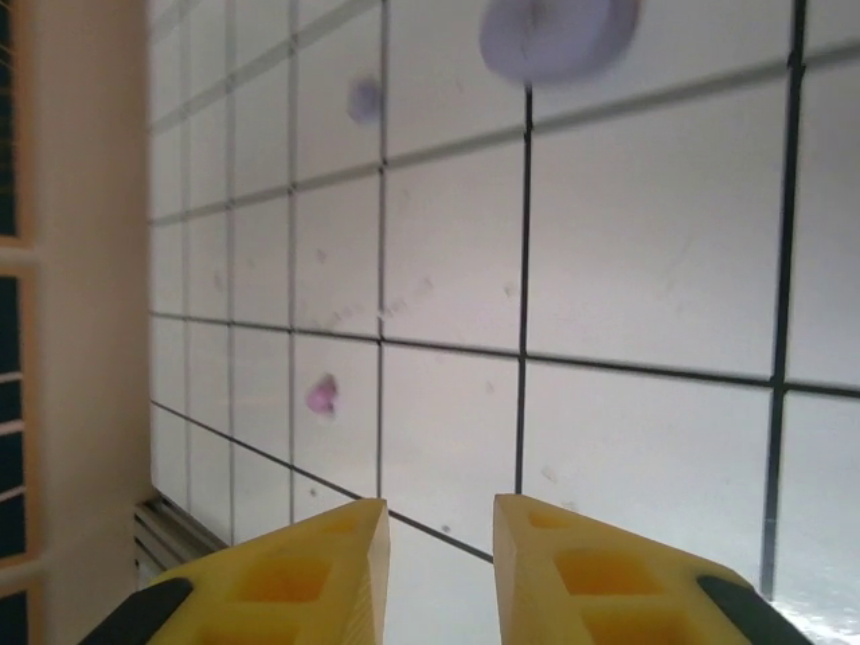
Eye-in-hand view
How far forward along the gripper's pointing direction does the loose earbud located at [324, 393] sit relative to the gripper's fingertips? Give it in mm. 220 mm
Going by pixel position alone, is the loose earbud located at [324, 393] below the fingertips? no
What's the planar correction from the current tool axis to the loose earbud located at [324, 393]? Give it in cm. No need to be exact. 7 cm left, 12 cm down
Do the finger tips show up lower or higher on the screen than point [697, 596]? higher
